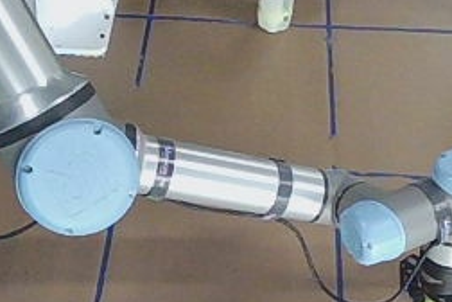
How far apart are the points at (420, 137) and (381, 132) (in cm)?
7.6
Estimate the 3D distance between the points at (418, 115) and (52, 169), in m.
0.914
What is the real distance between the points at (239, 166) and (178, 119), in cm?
48.4
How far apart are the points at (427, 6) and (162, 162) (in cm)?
97.0
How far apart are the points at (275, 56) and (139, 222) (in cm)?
49.3
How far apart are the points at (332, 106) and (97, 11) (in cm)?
54.7
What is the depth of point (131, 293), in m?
1.099
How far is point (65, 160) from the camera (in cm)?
61.0
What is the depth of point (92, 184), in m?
0.610
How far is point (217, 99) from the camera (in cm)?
134.7
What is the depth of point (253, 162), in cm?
86.3
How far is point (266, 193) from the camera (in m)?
0.857
